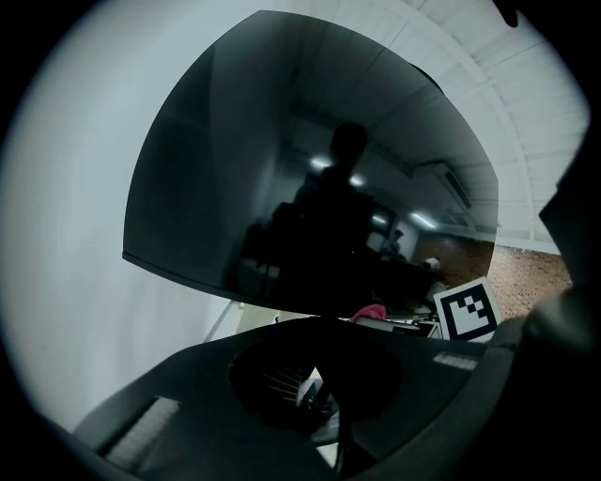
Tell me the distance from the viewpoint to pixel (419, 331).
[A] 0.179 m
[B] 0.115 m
[B] 0.115 m
